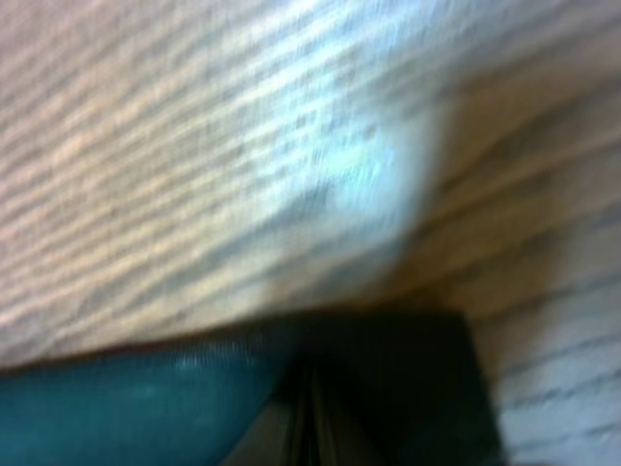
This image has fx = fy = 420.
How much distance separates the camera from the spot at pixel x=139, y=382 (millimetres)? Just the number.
113
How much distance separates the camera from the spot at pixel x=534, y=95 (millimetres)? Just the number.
72
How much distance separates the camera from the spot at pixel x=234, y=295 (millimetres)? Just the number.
99
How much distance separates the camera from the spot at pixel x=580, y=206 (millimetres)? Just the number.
75
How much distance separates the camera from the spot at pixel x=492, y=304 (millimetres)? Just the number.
83
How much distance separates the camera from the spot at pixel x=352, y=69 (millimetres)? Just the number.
79
